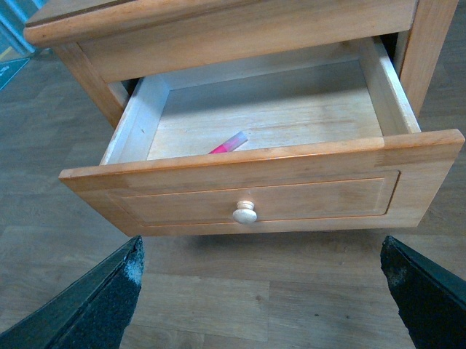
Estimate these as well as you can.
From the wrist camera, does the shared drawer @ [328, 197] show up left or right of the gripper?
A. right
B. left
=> A
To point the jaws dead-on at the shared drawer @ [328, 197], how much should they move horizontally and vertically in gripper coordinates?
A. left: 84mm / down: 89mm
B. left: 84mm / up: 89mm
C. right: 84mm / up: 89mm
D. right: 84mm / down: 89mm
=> D
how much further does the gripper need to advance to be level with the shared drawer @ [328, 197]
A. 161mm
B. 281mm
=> A
